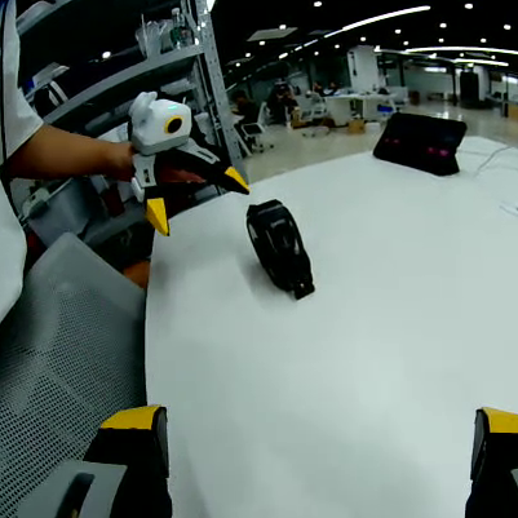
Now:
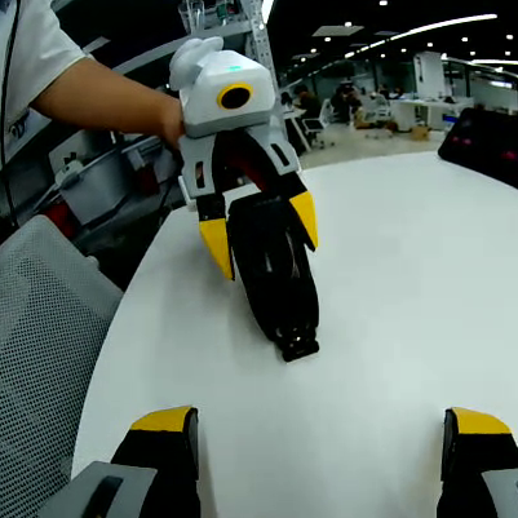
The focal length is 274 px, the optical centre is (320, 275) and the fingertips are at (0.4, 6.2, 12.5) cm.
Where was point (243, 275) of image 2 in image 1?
[260, 256]
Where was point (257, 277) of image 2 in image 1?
[276, 253]
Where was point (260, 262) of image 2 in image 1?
[279, 243]
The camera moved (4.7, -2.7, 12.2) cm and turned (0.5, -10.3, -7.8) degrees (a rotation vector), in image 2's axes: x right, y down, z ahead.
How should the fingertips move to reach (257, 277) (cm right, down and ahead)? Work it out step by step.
In image 1: (276, 253)
Lens distortion: small
Without the rotation = (276, 253) rotated by (-0.5, 10.3, 7.8) degrees = (329, 253)
Disparity in x = 329 − 257 = 72 px
Pixels from centre = 329 − 320 = 9 px
Depth = (focal length × move right − pixels from centre × move ahead) ÷ disparity = (274 × 4.7 − 9 × 12.2) ÷ 72 = (1287.8 − 109.8) ÷ 72 = 1178 ÷ 72 = 16.4 cm
Right of the camera = (x − centre x) × depth ÷ focal length = (257 − 320) × 16.4 ÷ 274 = -3.8 cm
Down from the camera = (y − centre y) × depth ÷ focal length = (277 − 275) × 16.4 ÷ 274 = 0.1 cm
From the fingertips = (right, down, depth) − fingertips = (-3.8, 0.1, 16.4) − (0.4, 6.2, 12.5) = (-4.2, -6.1, 3.9) cm
Between the fingers? no
